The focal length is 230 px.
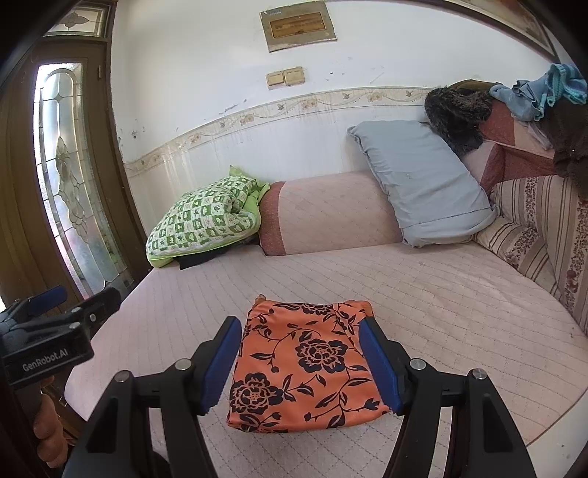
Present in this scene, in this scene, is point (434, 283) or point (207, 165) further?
point (207, 165)

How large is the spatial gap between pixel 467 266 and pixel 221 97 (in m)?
1.217

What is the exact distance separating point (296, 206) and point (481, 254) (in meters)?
0.653

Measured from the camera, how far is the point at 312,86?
78.9 centimetres

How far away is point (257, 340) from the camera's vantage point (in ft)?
1.164

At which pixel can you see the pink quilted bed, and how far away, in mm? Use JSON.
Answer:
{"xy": [441, 302], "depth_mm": 427}

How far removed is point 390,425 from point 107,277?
1317 mm

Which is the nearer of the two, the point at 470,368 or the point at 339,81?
the point at 470,368

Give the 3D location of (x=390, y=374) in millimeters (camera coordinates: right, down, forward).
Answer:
(35, 45, 73)

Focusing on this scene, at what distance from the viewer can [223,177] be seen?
1041 millimetres

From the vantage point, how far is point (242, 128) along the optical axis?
91.7 cm

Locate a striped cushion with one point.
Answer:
(544, 228)

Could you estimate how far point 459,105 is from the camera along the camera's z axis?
54.0cm

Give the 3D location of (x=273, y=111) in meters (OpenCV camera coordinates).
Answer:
(-0.111, -0.666, 0.865)

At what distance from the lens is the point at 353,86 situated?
2.505 feet

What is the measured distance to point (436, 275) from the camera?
50.8 cm

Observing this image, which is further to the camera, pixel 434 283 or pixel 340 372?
pixel 434 283

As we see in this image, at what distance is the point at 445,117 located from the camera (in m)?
0.634

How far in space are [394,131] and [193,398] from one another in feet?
3.090
